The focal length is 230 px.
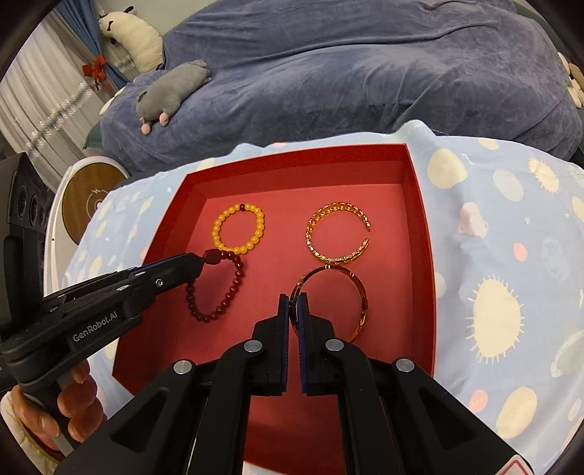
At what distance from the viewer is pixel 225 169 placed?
22.5cm

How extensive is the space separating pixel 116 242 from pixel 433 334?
45.6 centimetres

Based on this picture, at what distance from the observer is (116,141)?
79.3cm

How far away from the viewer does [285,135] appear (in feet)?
2.241

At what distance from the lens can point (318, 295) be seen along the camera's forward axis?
0.172m

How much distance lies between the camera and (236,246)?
22.1 centimetres

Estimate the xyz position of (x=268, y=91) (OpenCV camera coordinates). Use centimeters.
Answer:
(-7.7, -48.8, 59.1)

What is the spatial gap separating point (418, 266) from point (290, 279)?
0.102 m

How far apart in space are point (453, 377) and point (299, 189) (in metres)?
0.219

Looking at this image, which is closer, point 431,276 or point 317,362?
point 317,362

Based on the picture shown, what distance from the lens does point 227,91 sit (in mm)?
670

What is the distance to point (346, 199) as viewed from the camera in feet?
0.680

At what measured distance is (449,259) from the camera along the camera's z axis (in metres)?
0.146

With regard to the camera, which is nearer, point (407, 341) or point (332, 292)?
point (407, 341)

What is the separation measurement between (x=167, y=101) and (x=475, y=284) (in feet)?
3.560

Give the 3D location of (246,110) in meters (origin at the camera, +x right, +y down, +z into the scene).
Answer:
(-0.154, -0.444, 0.640)

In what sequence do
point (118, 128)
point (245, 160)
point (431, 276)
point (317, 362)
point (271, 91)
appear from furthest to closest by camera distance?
point (118, 128)
point (271, 91)
point (245, 160)
point (431, 276)
point (317, 362)
